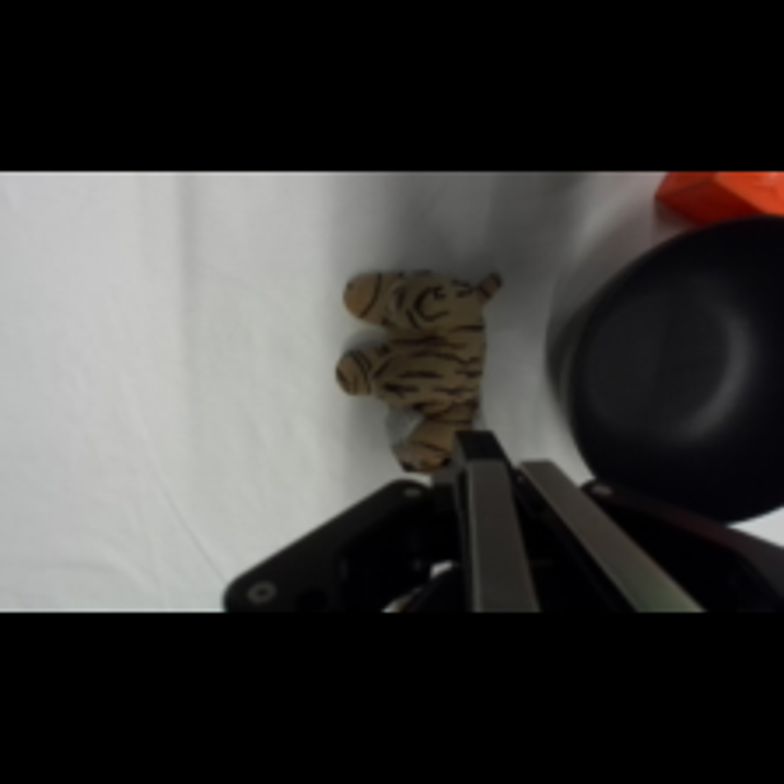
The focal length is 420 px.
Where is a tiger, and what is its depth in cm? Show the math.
Location: (432, 358)
Opposite edges: (341, 365), (481, 377)
Size in pixels = sqrt((481 - 341)**2 + (377 - 365)**2) = 141 px
True size ~ 8.7 cm
Distance from the camera = focal length * true size / size in pixels = 420 * 8.7 / 141 = 25.9 cm
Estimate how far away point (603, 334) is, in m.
0.29
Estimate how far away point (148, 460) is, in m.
0.32
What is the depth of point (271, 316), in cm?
29.0
